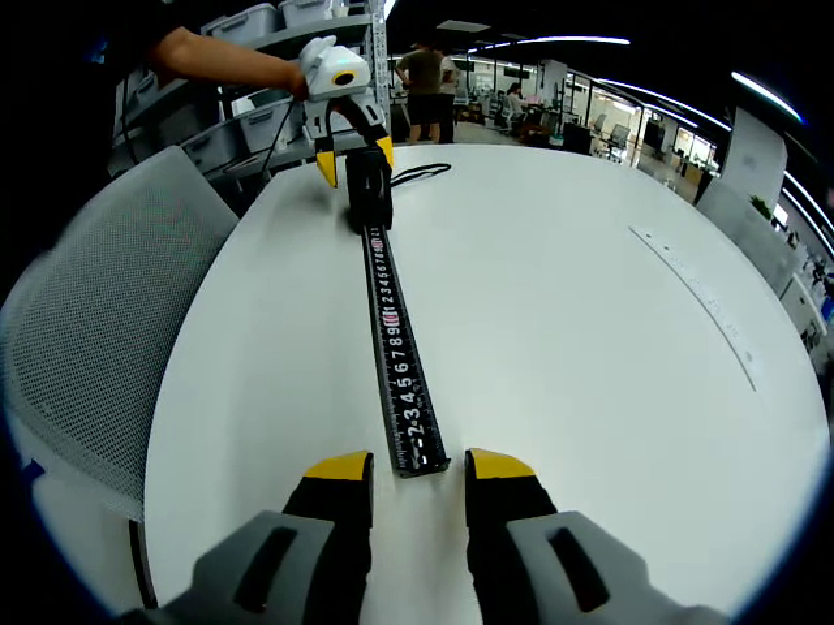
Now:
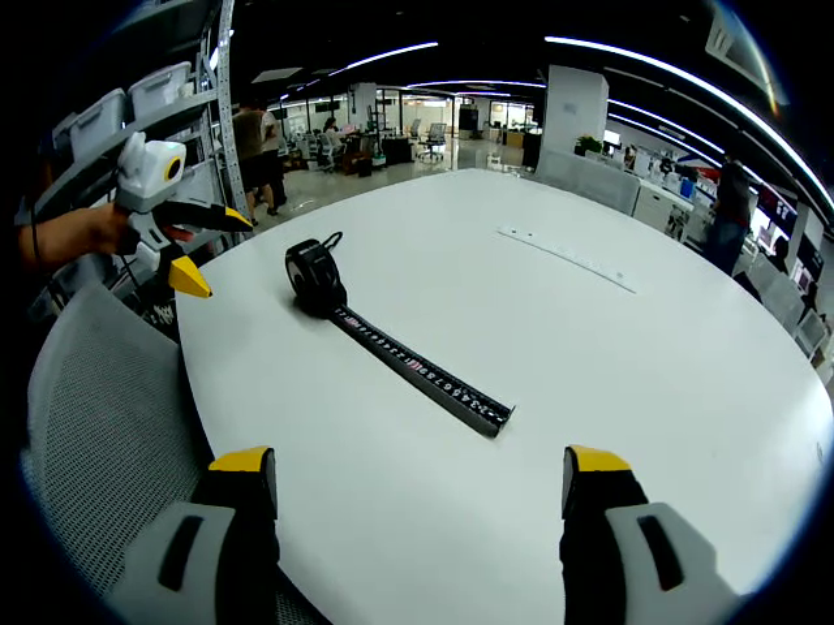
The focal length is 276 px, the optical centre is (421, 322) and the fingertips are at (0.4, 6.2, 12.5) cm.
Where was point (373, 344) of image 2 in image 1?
[372, 274]
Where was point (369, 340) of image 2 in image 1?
[373, 268]
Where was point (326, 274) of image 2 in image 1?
[366, 178]
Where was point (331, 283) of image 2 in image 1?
[376, 192]
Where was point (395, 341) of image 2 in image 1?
[397, 284]
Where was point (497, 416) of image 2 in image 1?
[423, 454]
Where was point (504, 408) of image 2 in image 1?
[441, 451]
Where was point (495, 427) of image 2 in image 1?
[406, 465]
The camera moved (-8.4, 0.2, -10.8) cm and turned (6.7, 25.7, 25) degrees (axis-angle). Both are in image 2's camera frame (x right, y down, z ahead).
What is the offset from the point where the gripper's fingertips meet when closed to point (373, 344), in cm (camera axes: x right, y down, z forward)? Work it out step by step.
In image 1: (372, 274)
Lens distortion: small
Corrected for the turn = (372, 274) rotated by (-6.7, -25.7, -25) degrees = (215, 361)
Disparity in x = 215 - 373 = -158 px
Pixels from centre = 215 - 421 = -206 px
Depth = (focal length · move right - pixels from centre · move ahead) / disparity = (276 · (-8.4) - (-206) · (-10.8)) / (-158) = (-2318.4 - 2224.8) / (-158) = -4543.2 / (-158) = 28.8 cm
Right of the camera = (x - centre x) · depth / focal length = (373 - 421) · 28.8 / 276 = -5.0 cm
Down from the camera = (y - centre y) · depth / focal length = (344 - 322) · 28.8 / 276 = 2.3 cm
From the fingertips = (right, down, depth) - fingertips = (-5.0, 2.3, 28.8) - (0.4, 6.2, 12.5) = (-5.4, -3.9, 16.3) cm
If I closed now, would that point be between the fingertips? no
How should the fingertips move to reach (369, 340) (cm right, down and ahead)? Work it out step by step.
In image 1: (373, 268)
Lens distortion: small
Corrected for the turn = (373, 268) rotated by (-6.7, -25.7, -25) degrees = (213, 354)
Disparity in x = 213 - 369 = -156 px
Pixels from centre = 213 - 421 = -208 px
Depth = (focal length · move right - pixels from centre · move ahead) / disparity = (276 · (-8.4) - (-208) · (-10.8)) / (-156) = (-2318.4 - 2246.4) / (-156) = -4564.8 / (-156) = 29.3 cm
Right of the camera = (x - centre x) · depth / focal length = (369 - 421) · 29.3 / 276 = -5.5 cm
Down from the camera = (y - centre y) · depth / focal length = (340 - 322) · 29.3 / 276 = 1.9 cm
From the fingertips = (right, down, depth) - fingertips = (-5.5, 1.9, 29.3) - (0.4, 6.2, 12.5) = (-5.9, -4.3, 16.8) cm
If I closed now, would that point be between the fingertips? no
